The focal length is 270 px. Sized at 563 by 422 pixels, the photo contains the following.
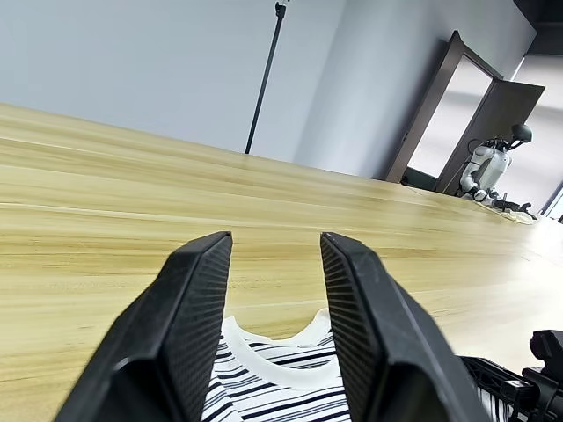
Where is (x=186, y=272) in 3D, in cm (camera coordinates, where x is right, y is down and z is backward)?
(-2.4, 1.2, -6.6)

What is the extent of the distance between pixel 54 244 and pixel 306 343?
1.018 feet

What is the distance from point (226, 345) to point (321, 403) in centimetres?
10.2

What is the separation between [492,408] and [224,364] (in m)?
0.271

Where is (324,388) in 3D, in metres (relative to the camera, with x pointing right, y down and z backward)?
(0.039, 0.155, -0.255)

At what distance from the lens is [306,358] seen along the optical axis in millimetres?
274

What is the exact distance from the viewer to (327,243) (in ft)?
0.290

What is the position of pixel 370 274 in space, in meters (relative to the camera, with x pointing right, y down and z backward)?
(0.022, 0.012, -0.066)

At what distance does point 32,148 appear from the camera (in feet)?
1.644

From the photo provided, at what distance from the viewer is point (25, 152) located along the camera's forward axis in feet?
1.568

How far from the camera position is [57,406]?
7.20 inches

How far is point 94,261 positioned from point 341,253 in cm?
33.0

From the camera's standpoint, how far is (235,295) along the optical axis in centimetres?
32.4

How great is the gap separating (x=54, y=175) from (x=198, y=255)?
1.706ft

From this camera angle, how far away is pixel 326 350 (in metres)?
0.288

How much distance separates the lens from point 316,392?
0.820ft

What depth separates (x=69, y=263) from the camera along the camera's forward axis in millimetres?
292
